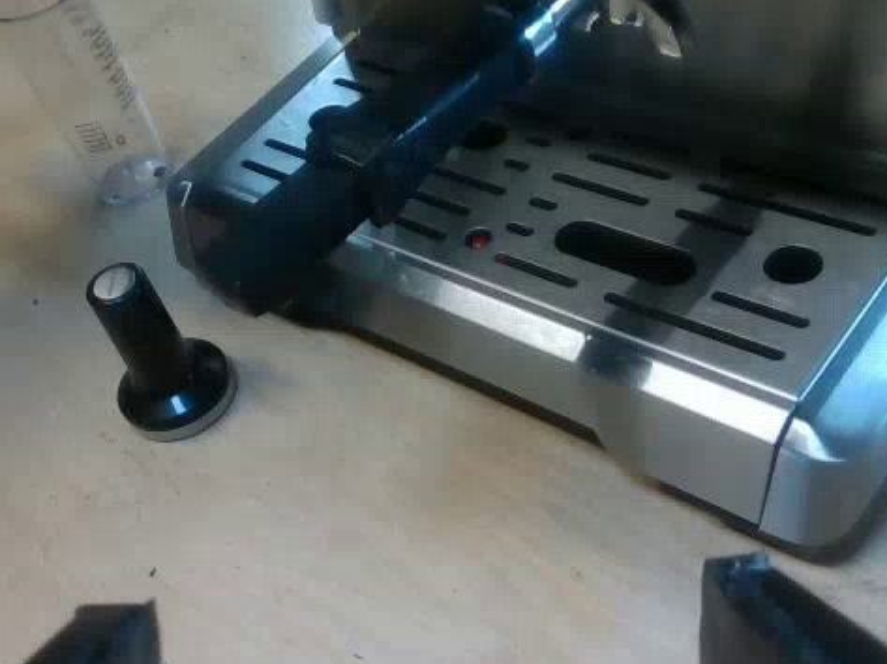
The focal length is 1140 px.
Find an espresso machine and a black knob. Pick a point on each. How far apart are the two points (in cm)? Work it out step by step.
Espresso machine: at (841, 49), depth ≈ 39.5 cm
Black knob: at (156, 377), depth ≈ 47.8 cm
Difference across the image ≈ 27.6 cm
Depth difference = 47.8 - 39.5 = 8.3 cm
Distance = sqrt(difference across the image^2 + depth difference^2) = sqrt(27.6^2 + 8.3^2) = 28.8 cm
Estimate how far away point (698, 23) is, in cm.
42.5
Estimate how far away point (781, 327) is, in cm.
37.7
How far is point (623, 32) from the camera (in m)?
0.450
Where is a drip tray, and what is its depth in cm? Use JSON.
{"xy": [634, 366], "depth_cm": 38.4}
